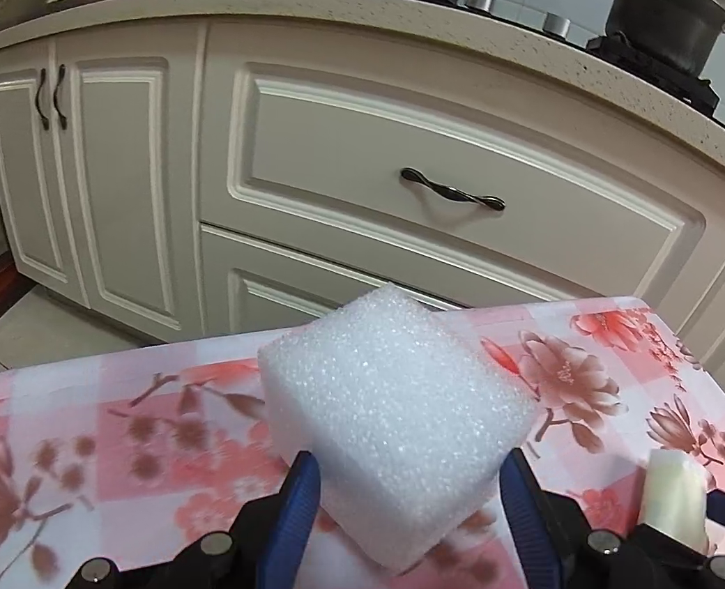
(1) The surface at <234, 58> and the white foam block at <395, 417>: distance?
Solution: 0.547 meters
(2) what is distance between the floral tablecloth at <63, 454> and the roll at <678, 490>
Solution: 0.310 meters
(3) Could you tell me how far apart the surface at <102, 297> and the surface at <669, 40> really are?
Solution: 1.210 meters
